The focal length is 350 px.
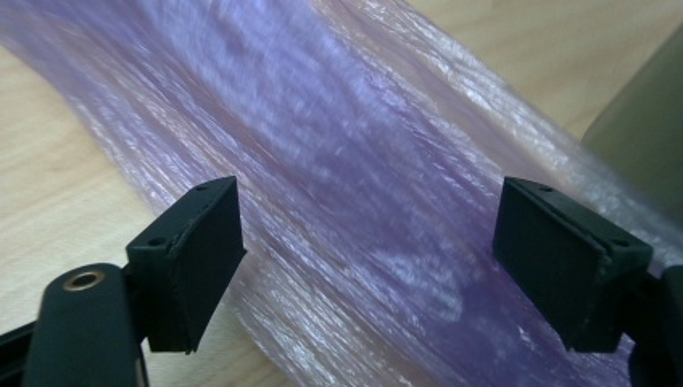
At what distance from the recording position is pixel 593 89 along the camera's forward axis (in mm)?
163

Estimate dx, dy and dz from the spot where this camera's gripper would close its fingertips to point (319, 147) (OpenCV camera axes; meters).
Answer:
(-0.017, -0.023, 0.007)

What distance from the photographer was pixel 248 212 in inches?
4.03

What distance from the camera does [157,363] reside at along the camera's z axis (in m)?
0.091

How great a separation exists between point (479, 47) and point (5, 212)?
20.1 centimetres

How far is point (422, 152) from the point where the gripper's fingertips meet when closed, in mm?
28

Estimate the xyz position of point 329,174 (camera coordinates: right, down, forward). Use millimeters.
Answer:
(-4, -6, 114)

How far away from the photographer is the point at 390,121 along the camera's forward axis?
12.5cm

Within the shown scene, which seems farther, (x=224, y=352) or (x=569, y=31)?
(x=569, y=31)

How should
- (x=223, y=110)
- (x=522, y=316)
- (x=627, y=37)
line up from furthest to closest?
1. (x=627, y=37)
2. (x=223, y=110)
3. (x=522, y=316)

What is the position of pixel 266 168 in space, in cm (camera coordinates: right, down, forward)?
(-2.4, -0.8, 11.4)

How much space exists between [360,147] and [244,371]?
7.7cm

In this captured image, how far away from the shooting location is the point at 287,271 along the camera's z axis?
9.6cm

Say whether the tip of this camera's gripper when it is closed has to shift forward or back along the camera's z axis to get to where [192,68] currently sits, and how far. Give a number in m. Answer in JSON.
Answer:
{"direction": "forward", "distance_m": 0.025}

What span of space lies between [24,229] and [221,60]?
0.089 m

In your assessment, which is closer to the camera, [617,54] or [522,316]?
[522,316]

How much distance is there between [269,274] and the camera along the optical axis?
9.4 centimetres

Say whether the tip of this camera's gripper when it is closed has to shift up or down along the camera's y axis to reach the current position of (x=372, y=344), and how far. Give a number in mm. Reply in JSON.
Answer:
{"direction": "down", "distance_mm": 31}

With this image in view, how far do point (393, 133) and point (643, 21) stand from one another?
0.181 m

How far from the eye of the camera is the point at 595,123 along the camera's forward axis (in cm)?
13.2

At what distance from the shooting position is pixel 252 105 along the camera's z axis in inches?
5.14

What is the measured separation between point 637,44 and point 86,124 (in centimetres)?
26.1

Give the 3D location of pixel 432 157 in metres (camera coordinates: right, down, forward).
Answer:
(0.030, -0.012, 0.116)

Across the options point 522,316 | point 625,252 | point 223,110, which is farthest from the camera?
point 223,110

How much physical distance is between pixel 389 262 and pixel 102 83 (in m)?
0.122

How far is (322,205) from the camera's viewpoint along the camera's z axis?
0.349 feet

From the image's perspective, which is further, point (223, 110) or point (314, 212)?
point (223, 110)
